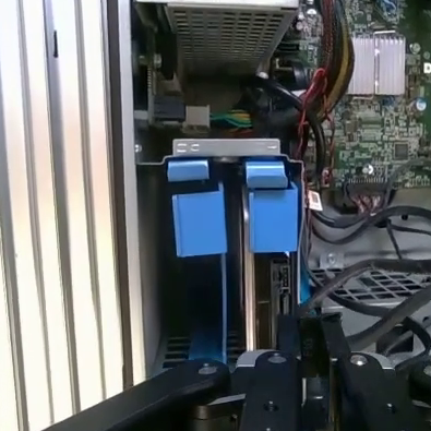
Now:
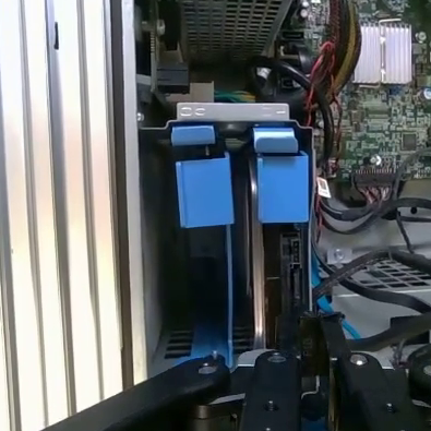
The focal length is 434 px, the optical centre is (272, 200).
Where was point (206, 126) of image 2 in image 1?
[201, 161]
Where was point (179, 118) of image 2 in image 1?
[175, 154]
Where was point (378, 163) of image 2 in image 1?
[370, 172]
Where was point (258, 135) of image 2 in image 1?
[250, 170]
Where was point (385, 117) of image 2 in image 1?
[378, 127]
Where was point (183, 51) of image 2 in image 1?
[180, 73]
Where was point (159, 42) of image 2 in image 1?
[156, 73]
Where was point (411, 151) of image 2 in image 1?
[403, 160]
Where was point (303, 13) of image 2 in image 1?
[299, 26]
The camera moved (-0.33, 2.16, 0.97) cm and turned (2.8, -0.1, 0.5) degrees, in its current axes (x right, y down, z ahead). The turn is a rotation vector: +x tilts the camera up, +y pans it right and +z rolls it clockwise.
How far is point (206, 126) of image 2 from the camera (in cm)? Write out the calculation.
Match in image 1: (201, 161)
Lens distortion: small
Without the rotation = (201, 161) rotated by (-2.8, 0.1, -0.5) degrees = (202, 183)
Parallax in y = 183 - 126 = 57 px
Pixels from centre = 183 - 200 = -17 px
Depth = (focal length * move down - pixels from centre * move ahead) / parallax = (434 * 2.16 - (-17) * 0.97) / 57 = (937.44 - (-16.49)) / 57 = 953.93 / 57 = 16.7 cm
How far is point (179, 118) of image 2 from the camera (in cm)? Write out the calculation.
Match in image 1: (175, 154)
Lens distortion: small
Without the rotation = (175, 154) rotated by (-2.8, 0.1, -0.5) degrees = (176, 176)
Parallax in y = 176 - 118 = 58 px
Pixels from centre = 176 - 200 = -24 px
Depth = (focal length * move down - pixels from centre * move ahead) / parallax = (434 * 2.16 - (-24) * 0.97) / 58 = (937.44 - (-23.28)) / 58 = 960.72 / 58 = 16.6 cm
